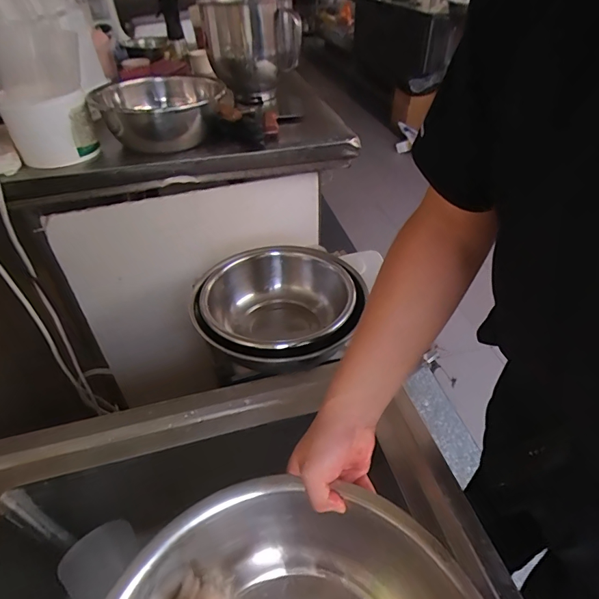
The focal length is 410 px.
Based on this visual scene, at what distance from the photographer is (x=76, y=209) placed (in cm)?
83.8

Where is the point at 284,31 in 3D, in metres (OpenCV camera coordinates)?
(-0.036, -0.659, 1.000)

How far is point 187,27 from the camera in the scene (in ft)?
5.610

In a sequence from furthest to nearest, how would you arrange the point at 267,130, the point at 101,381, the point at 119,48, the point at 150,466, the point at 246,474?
the point at 119,48, the point at 101,381, the point at 267,130, the point at 246,474, the point at 150,466

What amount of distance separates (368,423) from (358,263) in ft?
1.954

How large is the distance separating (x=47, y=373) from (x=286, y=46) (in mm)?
1024

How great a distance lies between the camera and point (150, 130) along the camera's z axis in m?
0.813

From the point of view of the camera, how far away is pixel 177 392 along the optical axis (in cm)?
123.4

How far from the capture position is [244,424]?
603mm

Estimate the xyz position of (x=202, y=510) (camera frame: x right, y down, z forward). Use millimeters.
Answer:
(-107, 232, 449)

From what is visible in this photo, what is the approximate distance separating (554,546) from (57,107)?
3.277 feet

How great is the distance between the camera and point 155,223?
0.913m

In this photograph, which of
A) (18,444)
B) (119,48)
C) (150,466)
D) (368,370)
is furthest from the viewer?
(119,48)

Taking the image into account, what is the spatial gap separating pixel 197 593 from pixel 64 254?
717 millimetres

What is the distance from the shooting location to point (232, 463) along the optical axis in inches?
29.13

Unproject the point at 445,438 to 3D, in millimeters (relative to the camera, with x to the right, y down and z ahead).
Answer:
(526, 502, 1470)

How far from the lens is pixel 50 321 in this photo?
0.986 meters

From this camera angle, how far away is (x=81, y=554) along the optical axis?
620mm

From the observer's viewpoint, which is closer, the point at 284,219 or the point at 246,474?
the point at 246,474

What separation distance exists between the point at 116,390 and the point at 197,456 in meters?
0.615

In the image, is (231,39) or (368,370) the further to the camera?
(231,39)

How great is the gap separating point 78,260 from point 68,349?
28.9 cm

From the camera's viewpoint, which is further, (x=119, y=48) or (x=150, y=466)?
(x=119, y=48)
